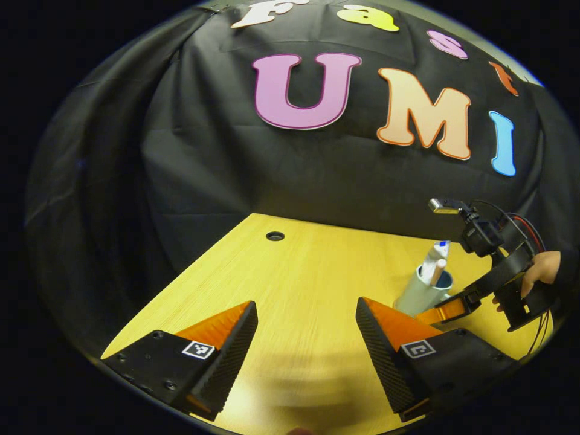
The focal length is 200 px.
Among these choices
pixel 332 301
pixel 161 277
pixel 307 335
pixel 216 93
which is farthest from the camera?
pixel 161 277

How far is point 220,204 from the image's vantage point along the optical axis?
0.600 meters

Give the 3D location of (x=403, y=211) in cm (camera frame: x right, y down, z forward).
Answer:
(36.5, -2.2, 54.8)

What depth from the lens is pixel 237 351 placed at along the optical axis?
8.4 centimetres

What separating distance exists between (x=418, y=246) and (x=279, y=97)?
679mm

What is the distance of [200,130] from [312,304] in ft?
1.945

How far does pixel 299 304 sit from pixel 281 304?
0.033m

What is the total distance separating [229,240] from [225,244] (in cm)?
2.2

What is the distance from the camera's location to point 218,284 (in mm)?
343

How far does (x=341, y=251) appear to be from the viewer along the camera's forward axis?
500 mm

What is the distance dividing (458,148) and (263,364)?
77.0 centimetres

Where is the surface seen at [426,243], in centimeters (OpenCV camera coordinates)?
(48.8, 10.5, 56.3)

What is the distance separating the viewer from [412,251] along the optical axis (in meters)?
0.513

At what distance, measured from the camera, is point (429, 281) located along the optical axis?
0.233 meters

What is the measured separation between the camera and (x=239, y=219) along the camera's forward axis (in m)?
0.642

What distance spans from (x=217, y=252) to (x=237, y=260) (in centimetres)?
6.3

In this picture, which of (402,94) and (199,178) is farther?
(199,178)

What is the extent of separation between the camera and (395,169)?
486mm

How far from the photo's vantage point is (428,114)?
0.374m

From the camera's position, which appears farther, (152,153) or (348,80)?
(152,153)

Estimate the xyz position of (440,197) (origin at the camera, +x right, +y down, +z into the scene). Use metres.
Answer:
(0.491, -0.076, 0.491)

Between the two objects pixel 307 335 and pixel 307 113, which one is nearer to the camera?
pixel 307 335

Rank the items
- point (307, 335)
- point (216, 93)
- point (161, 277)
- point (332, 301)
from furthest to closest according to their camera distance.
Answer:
point (161, 277)
point (216, 93)
point (332, 301)
point (307, 335)
